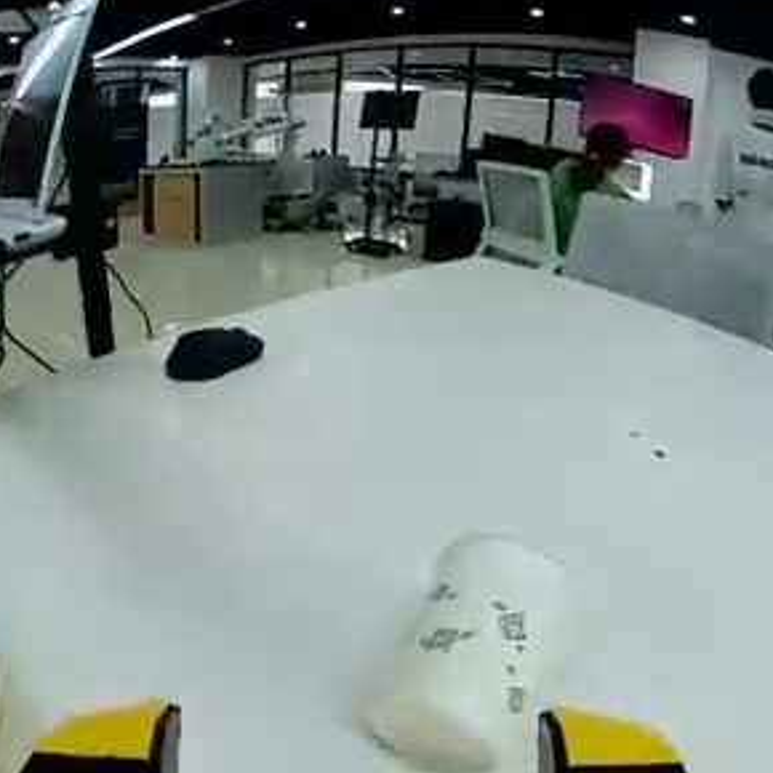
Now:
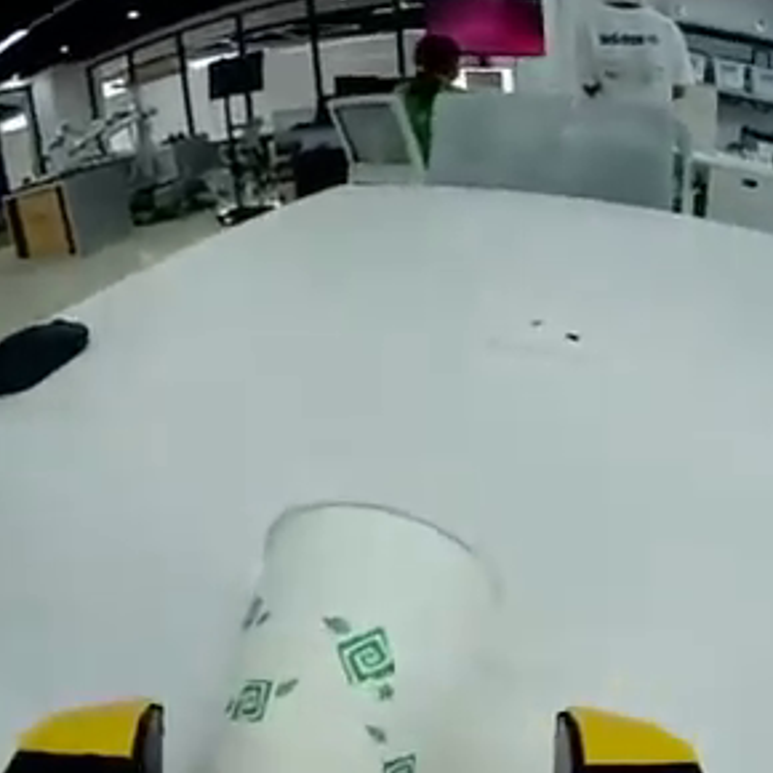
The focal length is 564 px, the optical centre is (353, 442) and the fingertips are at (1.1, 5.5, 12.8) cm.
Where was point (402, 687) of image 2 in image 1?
[527, 648]
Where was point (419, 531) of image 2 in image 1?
[551, 565]
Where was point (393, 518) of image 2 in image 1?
[535, 553]
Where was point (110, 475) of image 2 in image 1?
[288, 476]
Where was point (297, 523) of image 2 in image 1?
[477, 545]
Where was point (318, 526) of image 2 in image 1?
[491, 549]
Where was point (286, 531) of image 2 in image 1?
[468, 549]
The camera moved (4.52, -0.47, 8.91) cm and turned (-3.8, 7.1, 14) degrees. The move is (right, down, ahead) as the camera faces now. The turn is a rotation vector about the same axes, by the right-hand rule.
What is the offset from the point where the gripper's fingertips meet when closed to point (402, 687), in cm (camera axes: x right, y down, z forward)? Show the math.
Same point in image 1: (527, 648)
Lens distortion: large, but it mostly cancels out here
Corrected for the turn = (527, 648) rotated by (3.8, -7.1, -14) degrees = (488, 564)
Shift in y = 564 - 687 = -123 px
Pixels from centre = 564 - 442 = 122 px
Depth = (focal length * move down - pixels from centre * move ahead) / shift = (564 * (-0.47) - 122 * 8.91) / (-123) = (-265.08 - 1087.02) / (-123) = -1352.1 / (-123) = 11.0 cm
Right of the camera ~ 1.0 cm
Down from the camera ~ 5.2 cm
From the fingertips = (right, down, depth) - fingertips = (1.0, 5.2, 11.0) - (1.1, 5.5, 12.8) = (-0.1, -0.3, -1.8) cm
Between the fingers? yes
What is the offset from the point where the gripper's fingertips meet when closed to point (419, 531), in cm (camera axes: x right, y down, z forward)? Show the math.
Same point in image 1: (551, 565)
Lens distortion: too large to triangulate
Depth by eye ~ 14.2 cm
Right of the camera = (x - centre x) * depth / focal length = (419 - 353) * 14.2 / 564 = 1.7 cm
Down from the camera = (y - centre y) * depth / focal length = (531 - 442) * 14.2 / 564 = 2.2 cm
From the fingertips = (right, down, depth) - fingertips = (1.7, 2.2, 14.2) - (1.1, 5.5, 12.8) = (0.6, -3.3, 1.4) cm
Between the fingers? no
